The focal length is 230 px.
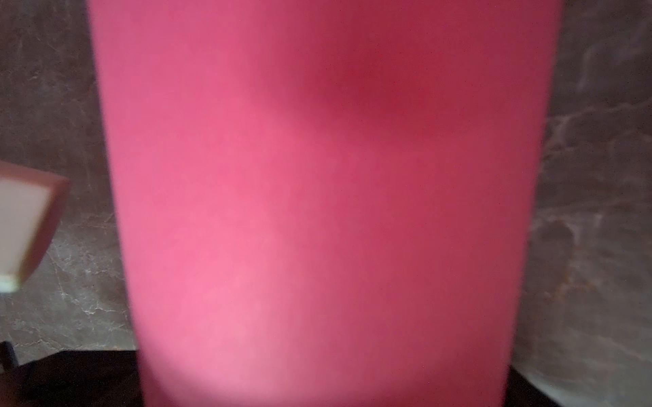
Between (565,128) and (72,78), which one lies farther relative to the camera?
(72,78)

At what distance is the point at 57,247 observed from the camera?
0.535 feet

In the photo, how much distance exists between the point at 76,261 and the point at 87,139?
84 millimetres

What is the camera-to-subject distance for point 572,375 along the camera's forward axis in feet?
0.281

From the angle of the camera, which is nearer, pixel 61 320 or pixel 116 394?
pixel 116 394

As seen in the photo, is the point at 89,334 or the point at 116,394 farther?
the point at 89,334

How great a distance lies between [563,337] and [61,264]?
0.948ft

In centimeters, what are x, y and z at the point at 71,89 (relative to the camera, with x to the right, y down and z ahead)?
(-14.7, -6.0, 13.4)

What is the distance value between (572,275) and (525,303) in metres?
0.017

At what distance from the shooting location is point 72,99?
13.5cm

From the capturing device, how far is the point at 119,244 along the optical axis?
0.473 ft

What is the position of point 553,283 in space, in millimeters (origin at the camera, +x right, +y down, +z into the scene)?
(84, 29, 82)

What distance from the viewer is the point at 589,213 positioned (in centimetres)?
7.6

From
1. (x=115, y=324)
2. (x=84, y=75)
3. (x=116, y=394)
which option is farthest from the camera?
(x=115, y=324)

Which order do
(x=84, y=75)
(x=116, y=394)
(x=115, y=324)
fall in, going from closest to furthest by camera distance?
1. (x=116, y=394)
2. (x=84, y=75)
3. (x=115, y=324)

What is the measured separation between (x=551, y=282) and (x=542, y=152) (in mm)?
44

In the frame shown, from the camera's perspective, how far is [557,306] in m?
0.083

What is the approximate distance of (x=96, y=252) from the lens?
0.499 ft

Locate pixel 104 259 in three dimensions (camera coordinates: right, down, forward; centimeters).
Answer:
(-14.3, 3.7, 15.1)

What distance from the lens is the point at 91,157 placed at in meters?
0.139

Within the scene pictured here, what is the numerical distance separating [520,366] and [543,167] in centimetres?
7.3

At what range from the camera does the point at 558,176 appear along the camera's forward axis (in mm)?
77

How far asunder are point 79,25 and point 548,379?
0.887ft
